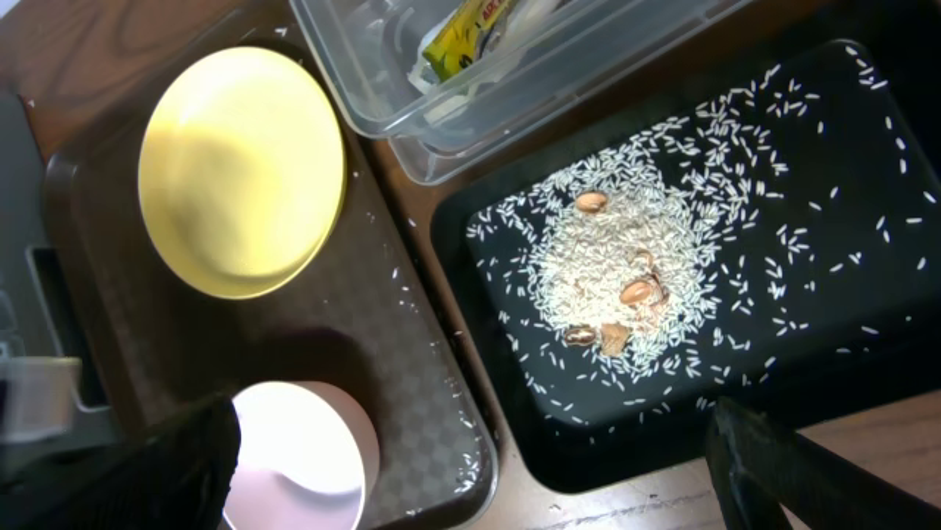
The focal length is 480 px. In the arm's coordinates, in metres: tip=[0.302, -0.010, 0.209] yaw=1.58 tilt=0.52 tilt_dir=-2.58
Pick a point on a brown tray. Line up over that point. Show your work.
Brown tray: pixel (344, 330)
Where the gripper would land: (566, 322)
Offset right in the picture ≈ -0.158 m
Offset up in the picture ≈ -0.012 m
Picture right, in the arm's axes = (cos(yaw), sin(yaw)) = (cos(1.58), sin(1.58)) = (-0.009, 1.000)
Picture up, in the arm's axes = (-sin(yaw), cos(yaw)) = (-1.000, -0.009)
Move = offset right × picture right + offset up × picture up = -0.158 × (-0.009, 1.000) + (-0.012) × (-1.000, -0.009) = (0.013, -0.158) m
Goal = tip + move = (0.302, -0.010) + (0.013, -0.158) = (0.315, -0.168) m
Distance to move = √(0.013² + (-0.158)²) = 0.159 m
Lined up to begin with (within 0.02 m)? 0.159 ≥ 0.02, so no
